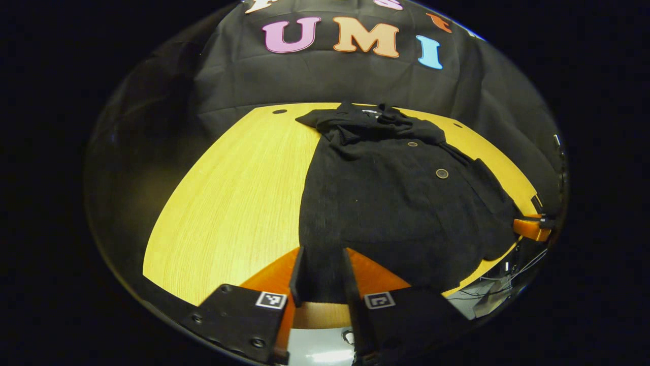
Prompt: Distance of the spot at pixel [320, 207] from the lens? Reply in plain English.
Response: Relative to the camera, the spot at pixel [320, 207] sits at a depth of 17.9 cm.

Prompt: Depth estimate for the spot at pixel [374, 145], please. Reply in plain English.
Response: The spot at pixel [374, 145] appears at a camera distance of 28.7 cm.

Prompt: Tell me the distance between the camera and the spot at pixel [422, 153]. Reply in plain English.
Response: The spot at pixel [422, 153] has a depth from the camera of 26.7 cm.

